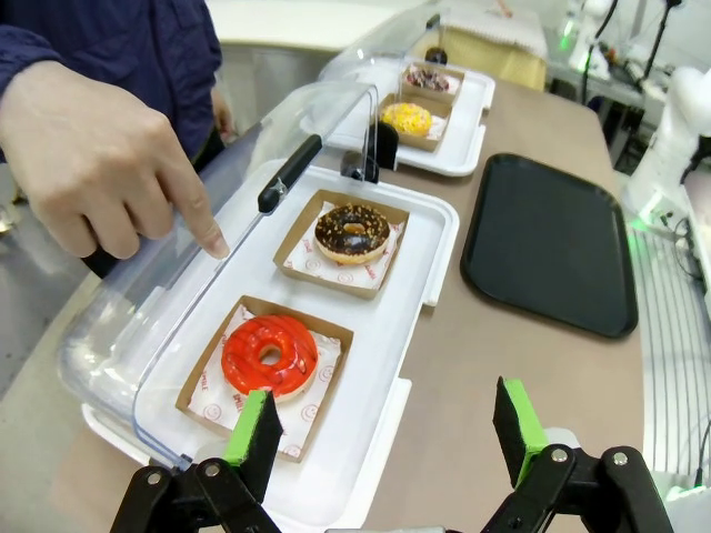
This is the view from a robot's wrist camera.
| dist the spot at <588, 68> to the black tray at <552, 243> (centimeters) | 107 |
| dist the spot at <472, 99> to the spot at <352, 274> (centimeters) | 59 |
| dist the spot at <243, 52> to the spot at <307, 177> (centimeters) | 88 |
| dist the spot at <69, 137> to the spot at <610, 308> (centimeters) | 60 |
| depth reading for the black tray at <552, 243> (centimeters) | 55 |
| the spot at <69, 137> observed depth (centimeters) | 16 |
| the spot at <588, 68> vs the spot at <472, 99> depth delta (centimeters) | 32 |
